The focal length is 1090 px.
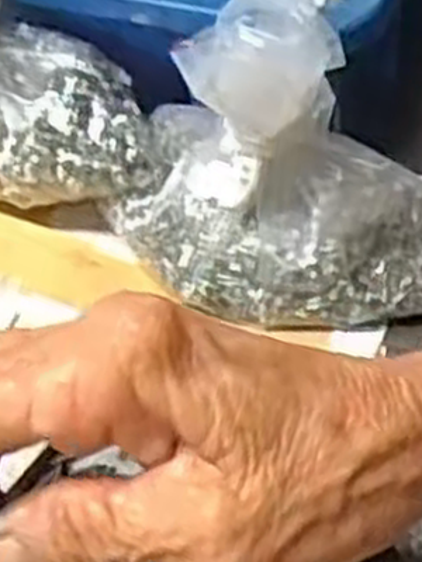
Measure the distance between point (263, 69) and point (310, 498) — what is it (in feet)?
0.459

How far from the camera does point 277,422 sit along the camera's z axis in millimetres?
215

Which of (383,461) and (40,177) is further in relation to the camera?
(40,177)

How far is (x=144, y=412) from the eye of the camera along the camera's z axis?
21.4 centimetres

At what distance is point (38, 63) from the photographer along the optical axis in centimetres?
40.4

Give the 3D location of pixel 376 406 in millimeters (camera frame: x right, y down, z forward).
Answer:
(34, 26, 223)

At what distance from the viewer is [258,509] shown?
208mm

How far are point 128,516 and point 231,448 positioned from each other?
2.4 cm

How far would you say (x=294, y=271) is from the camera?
36.5 centimetres

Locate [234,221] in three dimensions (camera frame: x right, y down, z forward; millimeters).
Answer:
(8, -20, 370)

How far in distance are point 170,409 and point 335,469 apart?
3.4 cm

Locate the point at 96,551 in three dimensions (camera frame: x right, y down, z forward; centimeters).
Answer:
(-2.2, 5.3, 21.9)

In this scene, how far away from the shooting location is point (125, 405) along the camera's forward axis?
213mm

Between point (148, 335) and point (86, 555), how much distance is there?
0.151ft

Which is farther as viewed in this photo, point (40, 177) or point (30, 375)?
point (40, 177)

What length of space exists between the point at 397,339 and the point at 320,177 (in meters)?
0.063

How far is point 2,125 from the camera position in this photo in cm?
40.5

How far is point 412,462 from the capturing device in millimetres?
221

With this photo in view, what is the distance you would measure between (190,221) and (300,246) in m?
0.043

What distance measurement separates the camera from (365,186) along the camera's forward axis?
13.96 inches
